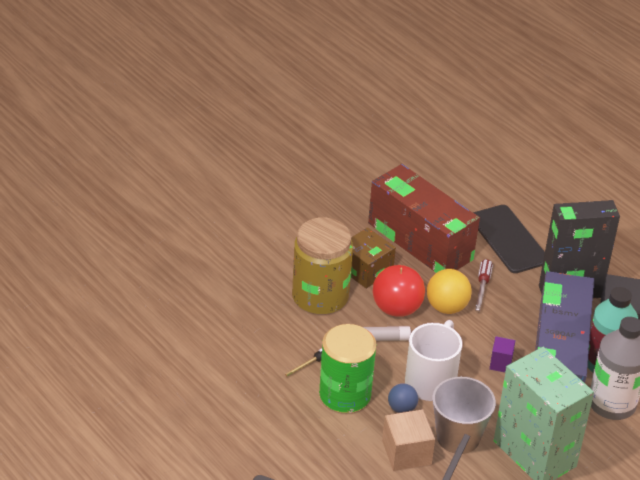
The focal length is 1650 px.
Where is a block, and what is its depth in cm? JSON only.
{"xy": [502, 354], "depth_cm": 236.2}
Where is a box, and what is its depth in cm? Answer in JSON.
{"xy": [423, 219], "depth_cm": 249.9}
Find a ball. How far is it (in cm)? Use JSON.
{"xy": [449, 291], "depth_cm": 242.6}
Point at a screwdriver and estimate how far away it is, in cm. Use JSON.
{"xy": [483, 281], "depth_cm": 250.9}
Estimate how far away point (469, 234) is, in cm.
250.9
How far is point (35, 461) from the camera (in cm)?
222.4
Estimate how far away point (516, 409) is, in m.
2.207
